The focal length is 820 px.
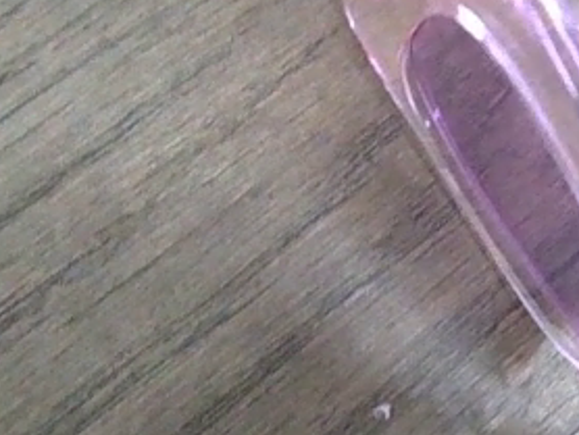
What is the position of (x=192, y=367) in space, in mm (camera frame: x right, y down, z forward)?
(-12, 19, 103)

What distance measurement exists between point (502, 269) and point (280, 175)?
34 mm

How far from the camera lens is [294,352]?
105 mm

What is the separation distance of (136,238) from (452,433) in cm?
5.0

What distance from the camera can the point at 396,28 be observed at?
109mm

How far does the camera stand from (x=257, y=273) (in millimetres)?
105

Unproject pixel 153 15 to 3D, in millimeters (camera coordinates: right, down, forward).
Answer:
(-16, -24, 104)

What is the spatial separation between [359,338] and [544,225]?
0.031 m

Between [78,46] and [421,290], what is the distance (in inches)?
2.06

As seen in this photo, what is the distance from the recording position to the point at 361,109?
0.109m

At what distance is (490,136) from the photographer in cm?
11.2

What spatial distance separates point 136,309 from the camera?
0.102 meters

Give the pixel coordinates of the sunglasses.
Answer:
[573, 211]

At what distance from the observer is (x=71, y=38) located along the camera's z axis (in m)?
0.102

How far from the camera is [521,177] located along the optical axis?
0.370ft
